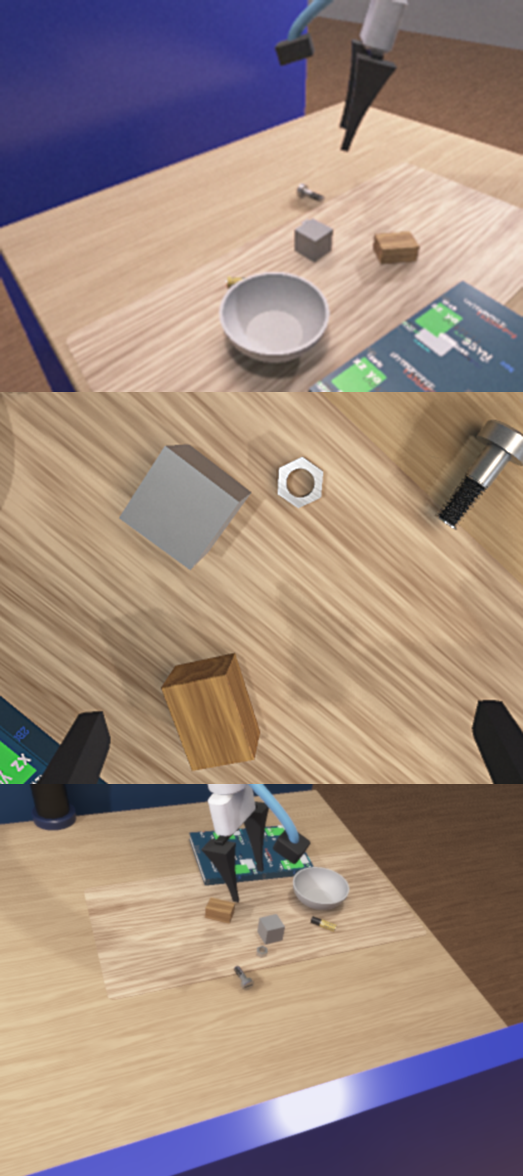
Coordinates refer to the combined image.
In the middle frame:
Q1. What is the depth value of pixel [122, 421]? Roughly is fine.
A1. about 23 cm

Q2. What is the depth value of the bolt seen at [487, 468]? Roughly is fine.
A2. about 20 cm

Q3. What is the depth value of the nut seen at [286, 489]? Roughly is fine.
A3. about 22 cm

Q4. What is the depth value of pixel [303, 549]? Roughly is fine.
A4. about 24 cm

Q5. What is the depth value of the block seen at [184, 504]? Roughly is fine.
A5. about 20 cm

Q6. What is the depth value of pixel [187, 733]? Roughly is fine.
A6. about 25 cm

